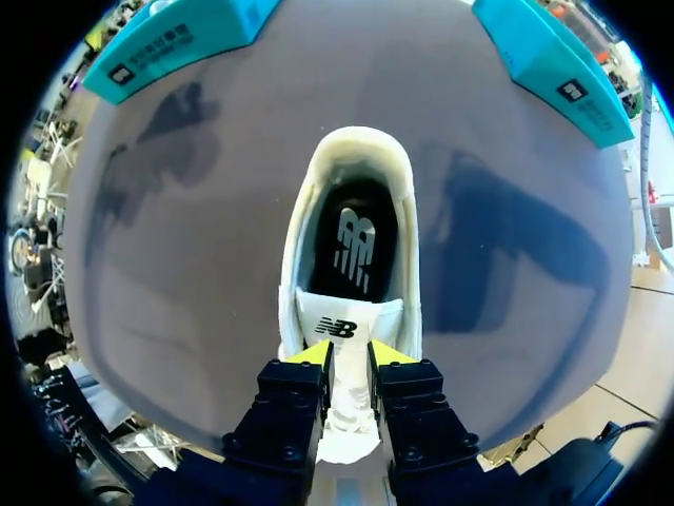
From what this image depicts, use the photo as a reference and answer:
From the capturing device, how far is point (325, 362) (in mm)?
89

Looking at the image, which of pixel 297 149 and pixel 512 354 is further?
pixel 512 354

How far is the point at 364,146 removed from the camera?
0.08 meters

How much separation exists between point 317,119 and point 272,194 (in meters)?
0.09

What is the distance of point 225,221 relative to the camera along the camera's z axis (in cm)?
19.3

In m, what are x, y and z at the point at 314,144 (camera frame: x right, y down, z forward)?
(-0.036, -0.111, 0.193)

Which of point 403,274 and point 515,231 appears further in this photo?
point 515,231

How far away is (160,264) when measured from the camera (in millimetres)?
191

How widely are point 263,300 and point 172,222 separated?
0.14m

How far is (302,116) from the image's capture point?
19.1 centimetres

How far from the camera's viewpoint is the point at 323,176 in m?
0.10

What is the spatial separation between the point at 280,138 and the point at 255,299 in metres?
0.16

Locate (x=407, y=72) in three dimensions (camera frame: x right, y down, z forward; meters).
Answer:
(0.067, -0.227, 0.192)

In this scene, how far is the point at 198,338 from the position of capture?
7.79 inches

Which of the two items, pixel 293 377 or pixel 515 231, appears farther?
pixel 515 231

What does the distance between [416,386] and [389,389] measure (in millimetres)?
11

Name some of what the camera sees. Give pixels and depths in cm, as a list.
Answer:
- dark insole (355, 248): 16.1 cm

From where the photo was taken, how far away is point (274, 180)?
0.19m
